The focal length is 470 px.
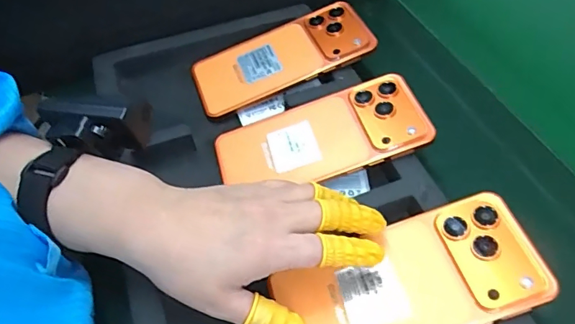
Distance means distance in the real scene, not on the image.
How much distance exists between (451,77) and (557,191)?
14.3cm

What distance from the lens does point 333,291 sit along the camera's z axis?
11.77 inches

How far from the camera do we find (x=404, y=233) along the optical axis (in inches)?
12.26

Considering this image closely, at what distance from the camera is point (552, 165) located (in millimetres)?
376

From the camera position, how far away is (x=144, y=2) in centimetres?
43.8

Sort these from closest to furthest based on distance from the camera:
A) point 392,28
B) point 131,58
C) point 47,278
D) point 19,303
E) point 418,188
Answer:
point 19,303 → point 47,278 → point 418,188 → point 131,58 → point 392,28

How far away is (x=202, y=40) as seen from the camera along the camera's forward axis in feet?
1.509

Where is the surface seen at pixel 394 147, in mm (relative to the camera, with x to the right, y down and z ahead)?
(80, -11, 351)

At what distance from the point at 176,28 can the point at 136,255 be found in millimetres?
271

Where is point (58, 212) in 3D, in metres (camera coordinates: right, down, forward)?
(-0.129, 0.029, 0.264)

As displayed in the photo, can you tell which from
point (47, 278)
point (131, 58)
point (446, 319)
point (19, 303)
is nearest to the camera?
point (19, 303)

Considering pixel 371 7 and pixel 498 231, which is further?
pixel 371 7

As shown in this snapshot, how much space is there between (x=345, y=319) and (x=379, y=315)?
0.021 metres

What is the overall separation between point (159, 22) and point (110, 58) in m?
0.058

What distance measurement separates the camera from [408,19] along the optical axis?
51.2cm

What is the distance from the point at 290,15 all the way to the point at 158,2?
0.129 m

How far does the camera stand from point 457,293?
283 millimetres

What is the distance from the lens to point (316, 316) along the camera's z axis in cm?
29.3

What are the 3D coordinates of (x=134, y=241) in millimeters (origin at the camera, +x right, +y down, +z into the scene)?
(-83, 43, 254)

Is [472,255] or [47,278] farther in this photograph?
[472,255]

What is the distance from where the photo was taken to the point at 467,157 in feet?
1.314

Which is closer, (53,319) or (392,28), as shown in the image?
(53,319)
